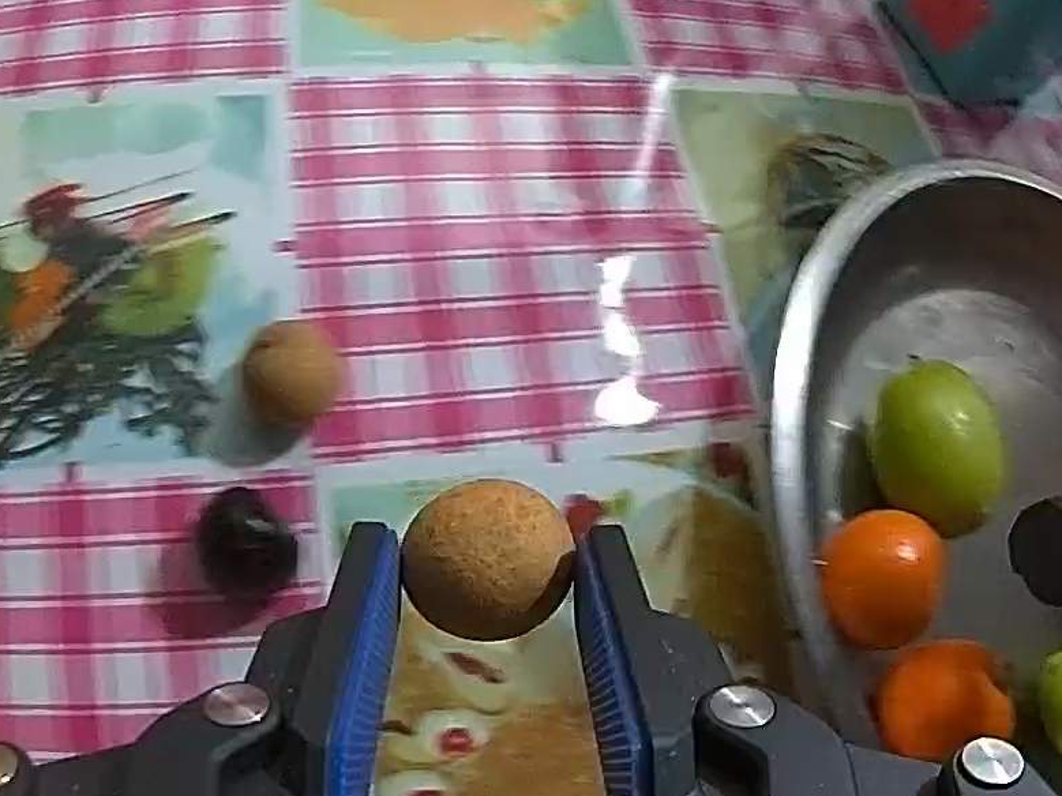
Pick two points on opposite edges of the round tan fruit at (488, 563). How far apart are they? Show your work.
Physical size: about 2.4 cm
Edge pixels: (488, 479), (488, 641)
Apparent size = 641 - 479 = 162 px
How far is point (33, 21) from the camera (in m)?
0.24
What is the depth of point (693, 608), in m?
0.20
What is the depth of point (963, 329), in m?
0.25
